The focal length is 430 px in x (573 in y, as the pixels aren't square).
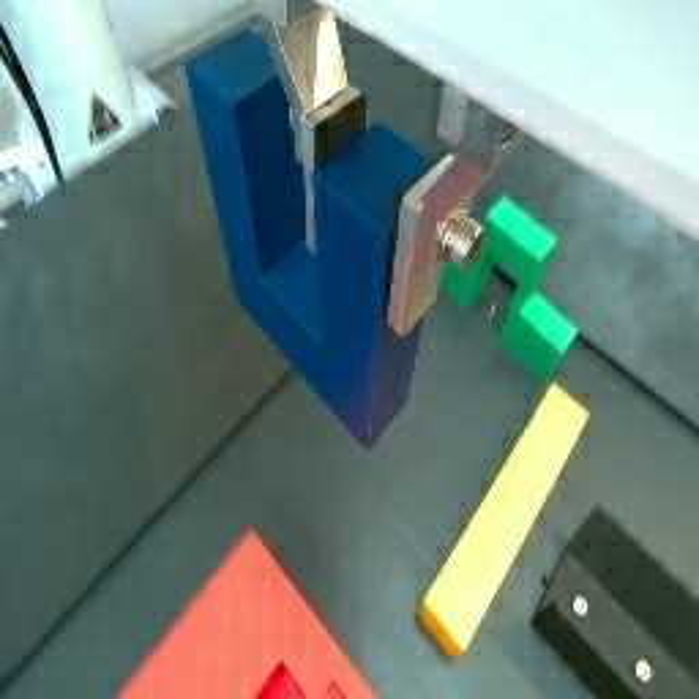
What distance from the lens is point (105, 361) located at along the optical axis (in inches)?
13.33

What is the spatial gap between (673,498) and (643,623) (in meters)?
0.106

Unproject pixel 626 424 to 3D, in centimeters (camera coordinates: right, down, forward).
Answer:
(28.5, 5.4, 42.2)

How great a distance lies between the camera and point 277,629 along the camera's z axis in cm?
28.7

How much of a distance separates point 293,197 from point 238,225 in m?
0.028

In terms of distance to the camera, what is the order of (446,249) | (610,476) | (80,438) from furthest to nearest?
(610,476), (80,438), (446,249)

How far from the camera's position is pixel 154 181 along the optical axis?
0.352m

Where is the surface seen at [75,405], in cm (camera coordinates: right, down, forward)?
(-20.6, 3.1, 32.8)

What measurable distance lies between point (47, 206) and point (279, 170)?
0.744 ft

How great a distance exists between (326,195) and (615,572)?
349 mm

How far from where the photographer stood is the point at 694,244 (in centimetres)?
40.6

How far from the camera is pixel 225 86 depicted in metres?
0.163

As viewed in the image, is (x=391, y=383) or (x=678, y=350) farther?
(x=678, y=350)

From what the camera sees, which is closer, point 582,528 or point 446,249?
point 446,249

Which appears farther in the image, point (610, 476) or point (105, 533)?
point (610, 476)

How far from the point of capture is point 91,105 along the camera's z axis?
1.379ft

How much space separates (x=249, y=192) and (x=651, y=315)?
0.435 meters

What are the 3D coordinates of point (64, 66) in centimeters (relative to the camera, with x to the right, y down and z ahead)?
(-25.5, -19.7, 39.0)

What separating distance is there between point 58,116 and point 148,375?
0.223 m

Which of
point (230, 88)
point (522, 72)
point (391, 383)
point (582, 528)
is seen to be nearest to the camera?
point (522, 72)

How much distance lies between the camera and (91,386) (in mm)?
334

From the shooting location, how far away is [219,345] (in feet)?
1.285

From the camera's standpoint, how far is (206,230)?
379 mm
